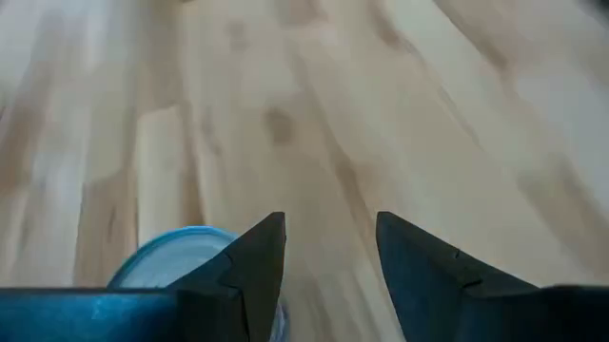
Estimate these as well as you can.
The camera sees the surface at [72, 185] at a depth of 0.223 metres.
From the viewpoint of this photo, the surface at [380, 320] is 0.153 metres away.
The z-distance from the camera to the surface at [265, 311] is 0.077 metres.
